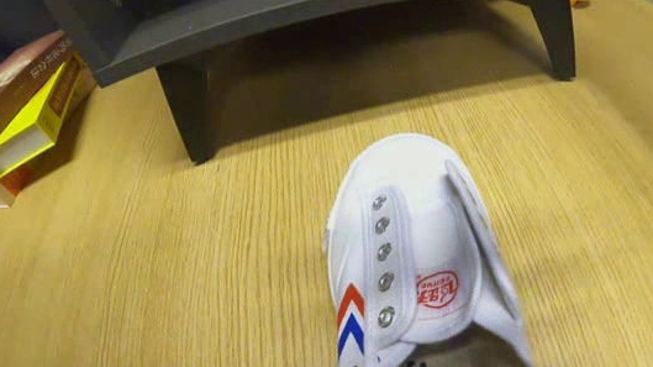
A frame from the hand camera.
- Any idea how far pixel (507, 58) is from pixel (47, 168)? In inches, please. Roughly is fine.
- Straight line: 22 inches.
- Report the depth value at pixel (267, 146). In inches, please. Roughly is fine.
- Roughly 13 inches.
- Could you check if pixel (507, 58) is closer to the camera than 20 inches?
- Yes
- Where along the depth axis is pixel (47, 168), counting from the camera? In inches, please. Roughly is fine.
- Approximately 17 inches.
